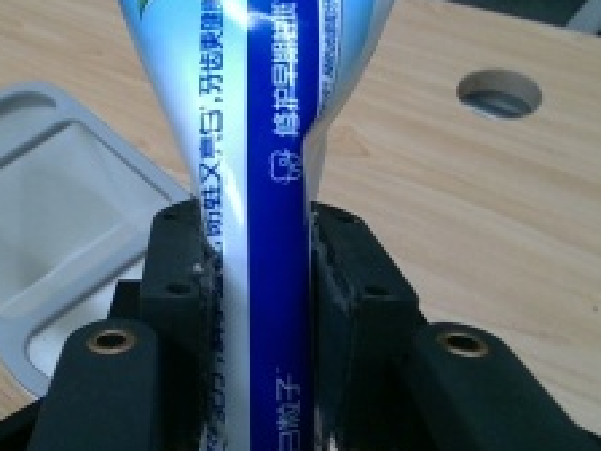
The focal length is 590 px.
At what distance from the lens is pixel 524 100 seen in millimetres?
392

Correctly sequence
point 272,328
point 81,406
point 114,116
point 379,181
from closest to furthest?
point 81,406 → point 272,328 → point 379,181 → point 114,116

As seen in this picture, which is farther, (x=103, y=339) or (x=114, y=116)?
(x=114, y=116)

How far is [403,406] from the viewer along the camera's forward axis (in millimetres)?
77

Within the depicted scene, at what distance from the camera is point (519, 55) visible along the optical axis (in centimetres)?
41.4

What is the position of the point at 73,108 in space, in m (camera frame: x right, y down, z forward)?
(-0.092, -0.048, 0.226)

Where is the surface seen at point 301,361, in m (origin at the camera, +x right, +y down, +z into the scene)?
(0.000, 0.020, 0.089)

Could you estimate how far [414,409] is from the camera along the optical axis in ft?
0.241

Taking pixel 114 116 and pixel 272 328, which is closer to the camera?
pixel 272 328

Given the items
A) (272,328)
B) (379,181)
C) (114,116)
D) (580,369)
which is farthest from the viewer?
(114,116)

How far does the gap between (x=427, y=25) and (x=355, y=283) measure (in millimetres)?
399

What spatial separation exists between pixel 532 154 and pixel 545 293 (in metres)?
0.094

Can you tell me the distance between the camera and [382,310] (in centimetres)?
7.7

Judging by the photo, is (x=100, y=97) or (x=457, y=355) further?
(x=100, y=97)

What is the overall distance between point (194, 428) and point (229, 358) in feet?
0.039

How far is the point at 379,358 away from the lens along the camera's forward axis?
0.078m

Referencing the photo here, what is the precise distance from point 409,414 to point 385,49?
381mm

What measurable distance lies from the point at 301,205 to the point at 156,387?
0.038m

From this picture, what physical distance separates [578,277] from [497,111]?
0.418 ft

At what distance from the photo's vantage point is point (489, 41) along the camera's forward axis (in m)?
0.424

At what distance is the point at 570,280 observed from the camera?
0.996 feet

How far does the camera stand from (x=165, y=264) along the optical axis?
8.2cm

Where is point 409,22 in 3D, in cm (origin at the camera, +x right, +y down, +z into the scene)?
(7.7, -14.8, 44.4)
